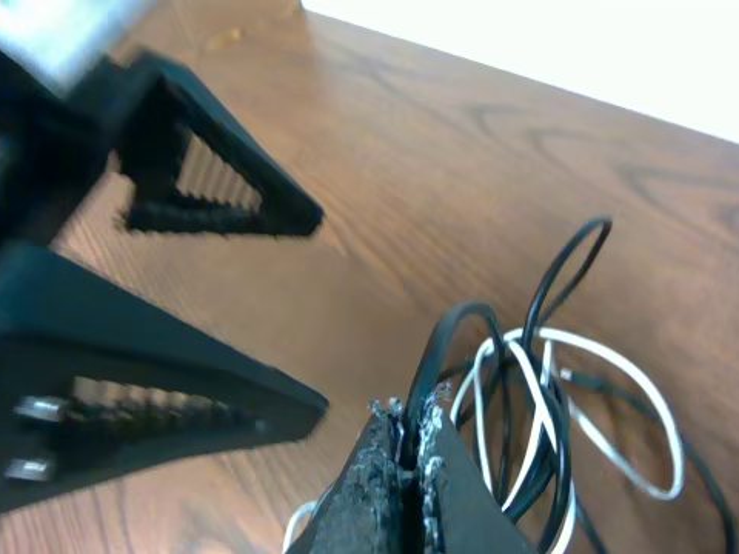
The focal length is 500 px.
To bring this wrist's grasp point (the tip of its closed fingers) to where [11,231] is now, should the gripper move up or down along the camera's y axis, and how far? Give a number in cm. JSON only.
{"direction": "up", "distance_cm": 4.5}

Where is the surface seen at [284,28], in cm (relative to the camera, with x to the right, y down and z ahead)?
(-14.6, -43.0, 86.6)

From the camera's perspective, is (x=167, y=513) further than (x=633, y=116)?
No

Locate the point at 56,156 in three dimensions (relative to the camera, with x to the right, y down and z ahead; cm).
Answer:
(-8.0, -3.1, 13.2)

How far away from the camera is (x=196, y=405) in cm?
13.2

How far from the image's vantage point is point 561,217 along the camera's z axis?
0.441 meters

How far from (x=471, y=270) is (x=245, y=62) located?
579 millimetres

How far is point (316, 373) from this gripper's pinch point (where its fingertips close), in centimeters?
29.5

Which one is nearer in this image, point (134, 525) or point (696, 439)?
point (696, 439)

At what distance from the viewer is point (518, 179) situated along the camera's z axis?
48.8 centimetres

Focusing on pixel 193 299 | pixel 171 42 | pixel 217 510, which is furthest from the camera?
pixel 171 42

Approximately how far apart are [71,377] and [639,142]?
536mm

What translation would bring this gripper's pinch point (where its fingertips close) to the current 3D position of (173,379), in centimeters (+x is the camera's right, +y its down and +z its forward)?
(-4.7, -1.3, 1.4)

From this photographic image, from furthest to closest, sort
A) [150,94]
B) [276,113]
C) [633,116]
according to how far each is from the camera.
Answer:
1. [276,113]
2. [633,116]
3. [150,94]

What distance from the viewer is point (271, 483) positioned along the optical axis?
13.16 inches

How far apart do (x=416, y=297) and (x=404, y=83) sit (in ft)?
1.198

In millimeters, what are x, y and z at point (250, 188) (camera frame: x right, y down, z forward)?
(-46, -34, 196)

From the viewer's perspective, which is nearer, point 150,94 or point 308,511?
point 150,94

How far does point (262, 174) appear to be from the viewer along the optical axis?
0.189m

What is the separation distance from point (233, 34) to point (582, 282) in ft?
2.526

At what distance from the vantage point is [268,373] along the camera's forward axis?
0.405ft

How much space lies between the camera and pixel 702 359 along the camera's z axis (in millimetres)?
328

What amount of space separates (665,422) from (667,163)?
0.273 m

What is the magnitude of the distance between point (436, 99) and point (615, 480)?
18.86 inches

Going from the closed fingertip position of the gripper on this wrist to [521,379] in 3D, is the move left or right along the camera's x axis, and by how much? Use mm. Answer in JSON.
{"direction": "right", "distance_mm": 99}

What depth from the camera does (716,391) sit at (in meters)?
0.311

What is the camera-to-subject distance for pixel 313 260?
467 mm
